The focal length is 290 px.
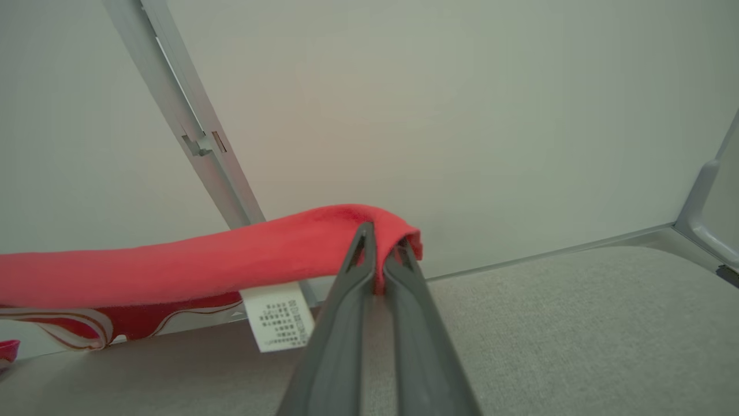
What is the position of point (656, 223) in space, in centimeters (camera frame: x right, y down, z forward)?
(70.2, 3.9, 67.0)

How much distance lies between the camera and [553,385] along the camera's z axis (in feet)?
0.70

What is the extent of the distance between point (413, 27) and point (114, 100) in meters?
0.46

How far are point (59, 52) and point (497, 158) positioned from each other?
70.9cm

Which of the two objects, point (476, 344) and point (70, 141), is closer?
point (476, 344)

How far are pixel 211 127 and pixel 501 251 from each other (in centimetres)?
62.8

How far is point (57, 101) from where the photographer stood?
409mm

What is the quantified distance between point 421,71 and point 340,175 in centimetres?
21.5

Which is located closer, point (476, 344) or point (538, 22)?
point (476, 344)

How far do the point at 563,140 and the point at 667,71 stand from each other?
0.21m

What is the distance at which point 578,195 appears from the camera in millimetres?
595

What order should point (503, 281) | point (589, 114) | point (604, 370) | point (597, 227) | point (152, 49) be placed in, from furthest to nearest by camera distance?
1. point (597, 227)
2. point (589, 114)
3. point (152, 49)
4. point (503, 281)
5. point (604, 370)

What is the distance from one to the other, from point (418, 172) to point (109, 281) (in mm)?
450

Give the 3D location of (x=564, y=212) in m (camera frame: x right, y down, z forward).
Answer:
(0.424, 0.012, 0.612)

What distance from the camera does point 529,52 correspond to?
44.1 cm

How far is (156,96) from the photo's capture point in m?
0.42

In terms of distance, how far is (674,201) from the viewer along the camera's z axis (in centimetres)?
64.4

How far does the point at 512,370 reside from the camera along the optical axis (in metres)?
0.23

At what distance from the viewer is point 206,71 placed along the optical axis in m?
0.41

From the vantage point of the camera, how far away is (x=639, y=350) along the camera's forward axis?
22.5 cm

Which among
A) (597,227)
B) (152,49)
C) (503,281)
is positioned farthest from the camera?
(597,227)

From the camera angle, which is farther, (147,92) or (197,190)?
(197,190)

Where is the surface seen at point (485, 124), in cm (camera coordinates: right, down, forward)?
(20.1, -14.3, 49.1)
